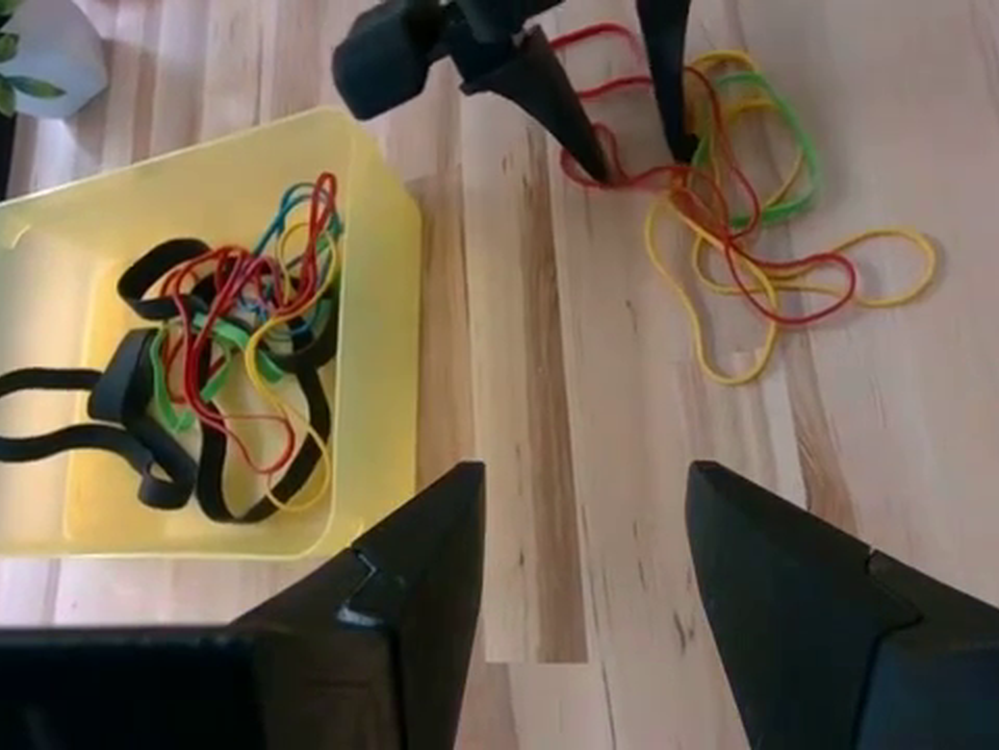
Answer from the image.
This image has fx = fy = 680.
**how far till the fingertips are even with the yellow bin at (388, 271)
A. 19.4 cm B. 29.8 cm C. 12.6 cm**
A.

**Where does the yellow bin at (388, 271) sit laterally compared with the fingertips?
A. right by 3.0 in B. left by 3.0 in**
B.

